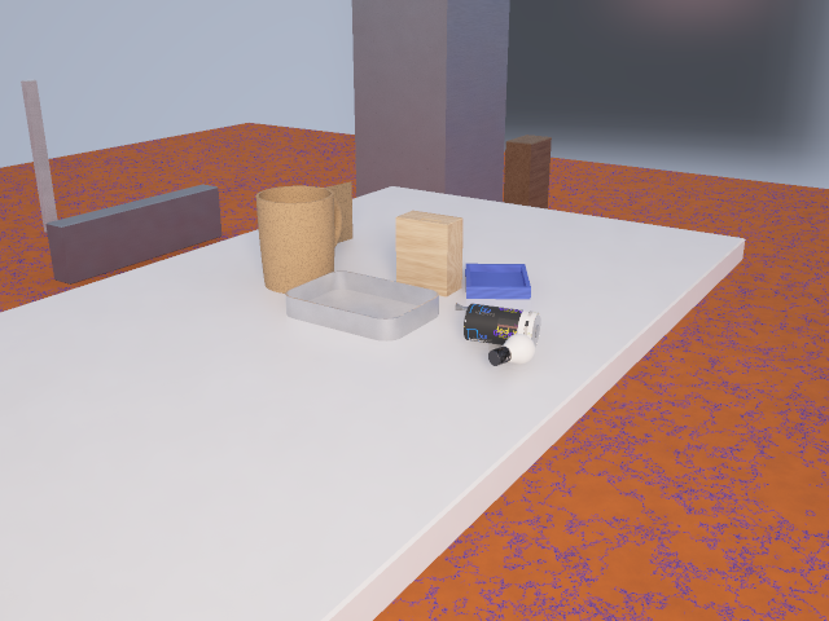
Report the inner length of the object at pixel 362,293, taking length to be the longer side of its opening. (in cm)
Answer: 12.8cm
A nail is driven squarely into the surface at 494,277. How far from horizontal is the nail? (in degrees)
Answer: 89°
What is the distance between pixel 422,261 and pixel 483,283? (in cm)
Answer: 7.1cm
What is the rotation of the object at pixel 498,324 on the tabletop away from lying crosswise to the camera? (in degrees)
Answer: 21°
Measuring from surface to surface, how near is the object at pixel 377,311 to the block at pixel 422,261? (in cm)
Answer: 3.6cm
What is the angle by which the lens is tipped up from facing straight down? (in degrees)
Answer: 69°
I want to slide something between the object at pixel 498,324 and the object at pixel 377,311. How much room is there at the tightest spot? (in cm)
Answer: 4.8cm
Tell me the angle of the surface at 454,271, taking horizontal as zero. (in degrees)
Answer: 90°
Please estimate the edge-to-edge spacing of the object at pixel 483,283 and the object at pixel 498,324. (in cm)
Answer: 8.9cm
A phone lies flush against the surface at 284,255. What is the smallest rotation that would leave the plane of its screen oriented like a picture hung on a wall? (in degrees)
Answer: 2°
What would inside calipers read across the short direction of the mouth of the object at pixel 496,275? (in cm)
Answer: 5.6cm
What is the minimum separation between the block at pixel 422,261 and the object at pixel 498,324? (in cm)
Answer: 9.7cm
